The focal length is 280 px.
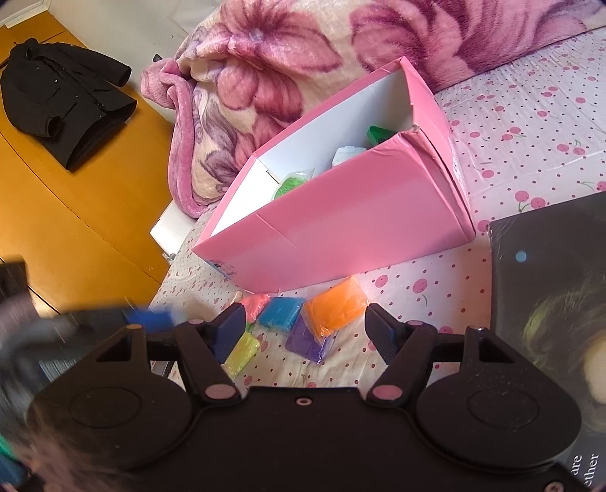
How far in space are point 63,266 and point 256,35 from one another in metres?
1.15

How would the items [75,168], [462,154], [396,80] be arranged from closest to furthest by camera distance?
[462,154], [396,80], [75,168]

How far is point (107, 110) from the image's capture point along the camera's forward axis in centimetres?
97.0

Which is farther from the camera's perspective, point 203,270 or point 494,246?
point 203,270

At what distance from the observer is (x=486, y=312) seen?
0.495 feet

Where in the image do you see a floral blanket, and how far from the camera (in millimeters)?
[303, 49], 412 millimeters

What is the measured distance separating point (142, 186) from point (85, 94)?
0.59 metres

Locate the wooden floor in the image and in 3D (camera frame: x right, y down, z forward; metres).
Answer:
(76, 212), at (-1.030, -0.140, 0.964)

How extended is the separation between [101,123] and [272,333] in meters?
1.33

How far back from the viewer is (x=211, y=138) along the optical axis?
0.70m

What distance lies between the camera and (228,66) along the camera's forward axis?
542 millimetres

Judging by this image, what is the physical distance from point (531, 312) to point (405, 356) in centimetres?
9.0

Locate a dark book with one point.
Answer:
(549, 303)

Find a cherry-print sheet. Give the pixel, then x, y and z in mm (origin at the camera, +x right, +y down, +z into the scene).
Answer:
[530,125], at (237, -123, 203)

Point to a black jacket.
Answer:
(64, 95)

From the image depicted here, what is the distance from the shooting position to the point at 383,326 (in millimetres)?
106

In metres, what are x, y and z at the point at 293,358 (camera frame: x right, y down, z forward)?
(-0.009, 0.107, 0.246)

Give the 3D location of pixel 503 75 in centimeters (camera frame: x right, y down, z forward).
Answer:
(29.6, -24.9, 28.0)

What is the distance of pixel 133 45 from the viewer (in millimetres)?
1056

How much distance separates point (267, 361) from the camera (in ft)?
0.87

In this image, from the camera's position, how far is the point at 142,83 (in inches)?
33.58

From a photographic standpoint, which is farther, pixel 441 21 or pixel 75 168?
pixel 75 168

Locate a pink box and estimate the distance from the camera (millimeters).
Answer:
(360, 223), 213 millimeters
